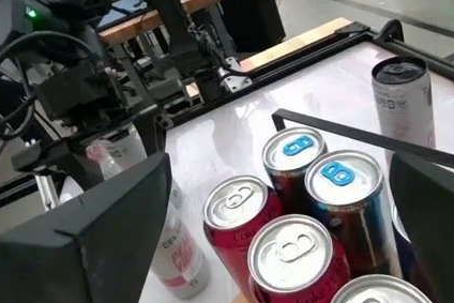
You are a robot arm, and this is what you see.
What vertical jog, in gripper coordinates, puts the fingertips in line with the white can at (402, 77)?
Down: 3.3 centimeters.

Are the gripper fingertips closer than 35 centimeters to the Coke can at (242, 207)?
Yes.

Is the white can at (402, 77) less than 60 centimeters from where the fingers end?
Yes.

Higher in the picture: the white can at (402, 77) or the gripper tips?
The white can at (402, 77).

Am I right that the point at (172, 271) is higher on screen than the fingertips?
No.

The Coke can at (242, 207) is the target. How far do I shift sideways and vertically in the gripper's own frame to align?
Left: 1.6 centimeters, then down: 10.0 centimeters.

